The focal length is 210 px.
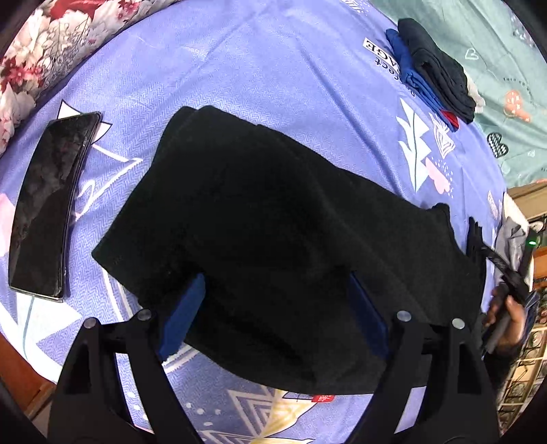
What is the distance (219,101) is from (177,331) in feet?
0.562

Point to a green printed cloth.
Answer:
[496,44]

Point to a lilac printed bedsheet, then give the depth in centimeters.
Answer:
[274,68], 18.4 centimeters

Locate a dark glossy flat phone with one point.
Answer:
[48, 205]

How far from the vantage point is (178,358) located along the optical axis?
0.097 meters

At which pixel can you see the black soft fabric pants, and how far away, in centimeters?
(274, 232), 12.4 centimeters

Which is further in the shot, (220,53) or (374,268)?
(220,53)

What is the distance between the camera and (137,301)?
9.9cm

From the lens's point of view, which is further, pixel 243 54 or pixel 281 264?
pixel 243 54

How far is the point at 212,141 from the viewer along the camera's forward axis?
123mm

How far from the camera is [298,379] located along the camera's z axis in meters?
0.105

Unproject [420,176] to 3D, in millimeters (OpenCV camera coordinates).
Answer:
(211, -59, 244)

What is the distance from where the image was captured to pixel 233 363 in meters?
0.102

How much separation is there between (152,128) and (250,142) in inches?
3.23

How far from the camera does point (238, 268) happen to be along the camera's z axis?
116mm

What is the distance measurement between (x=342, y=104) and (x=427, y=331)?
0.230 m

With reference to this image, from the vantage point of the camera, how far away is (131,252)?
9.9 centimetres

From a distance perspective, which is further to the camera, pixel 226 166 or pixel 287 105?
pixel 287 105

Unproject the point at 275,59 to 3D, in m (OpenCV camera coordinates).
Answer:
(0.002, -0.174, 0.185)

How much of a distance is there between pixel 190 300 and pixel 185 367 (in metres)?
0.056

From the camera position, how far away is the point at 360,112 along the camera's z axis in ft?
0.702
